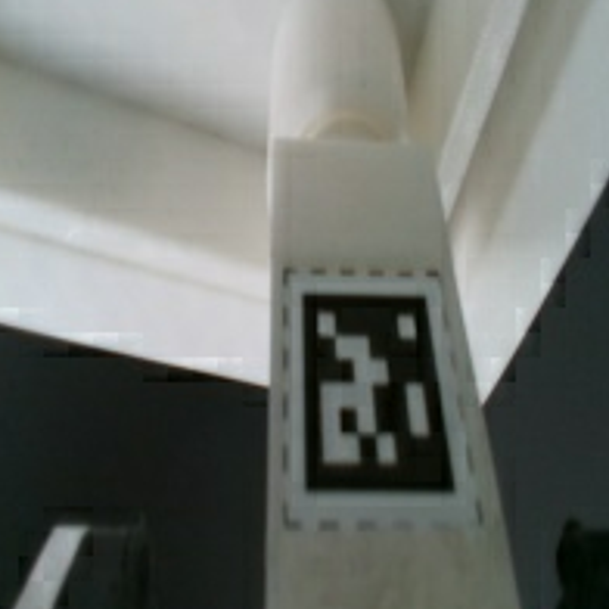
Of the spot at (100,411) and the spot at (371,361), the one nearer the lens is the spot at (371,361).
The camera's distance to the spot at (448,4) comes out to 11.0 cm.
The direct distance between the spot at (371,361) and the spot at (421,191) works out to 2.3 cm.
Seen from the camera, the spot at (421,191) lies at a depth of 8.4 cm.
Measured from the camera, the spot at (122,175) is 11.9 cm away.
